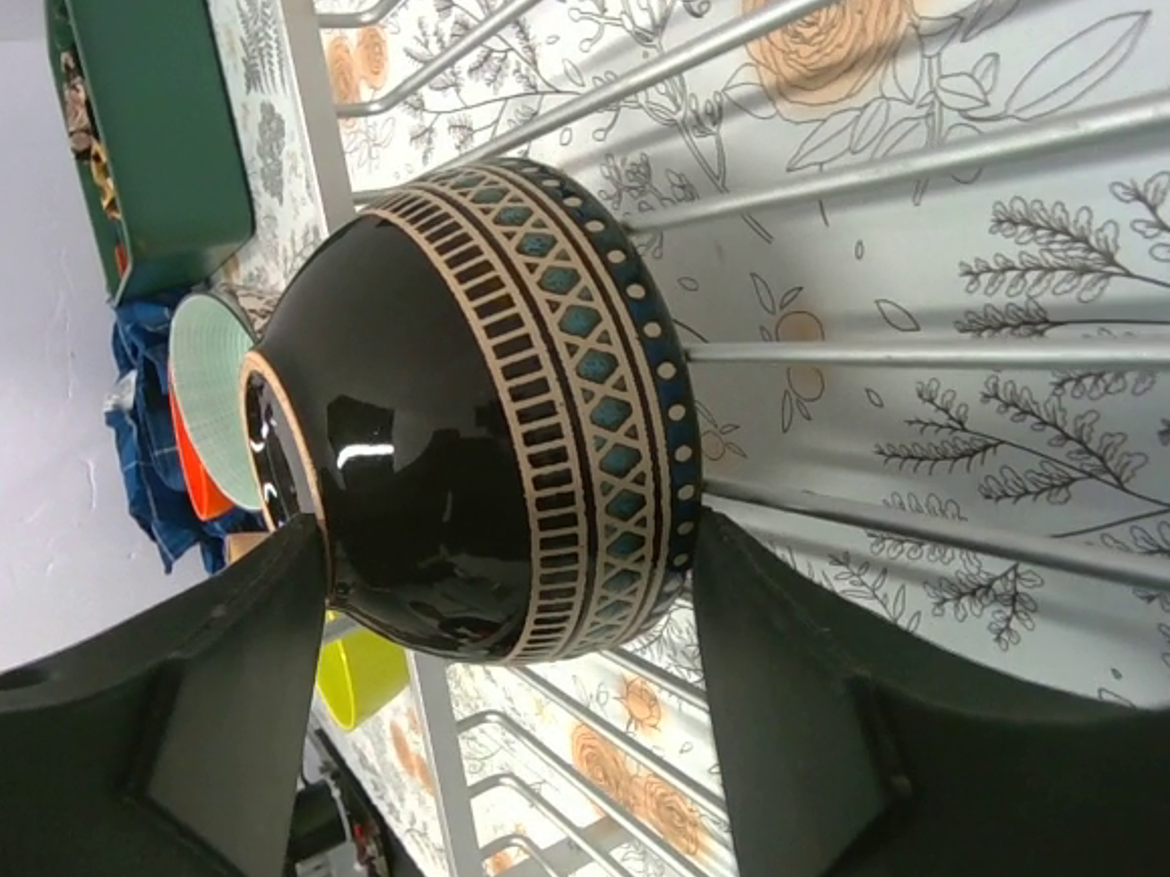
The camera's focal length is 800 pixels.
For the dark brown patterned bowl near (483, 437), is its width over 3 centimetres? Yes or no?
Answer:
Yes
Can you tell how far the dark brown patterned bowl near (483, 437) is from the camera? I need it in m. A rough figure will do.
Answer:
0.12 metres
